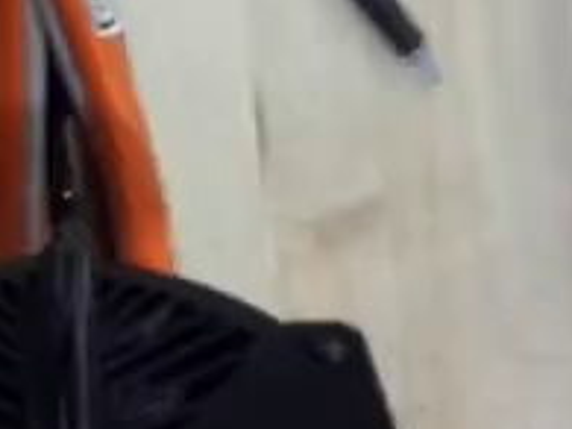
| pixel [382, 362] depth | 416 millimetres. |
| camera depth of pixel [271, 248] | 390 millimetres. |
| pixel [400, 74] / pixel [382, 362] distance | 106 millimetres. |
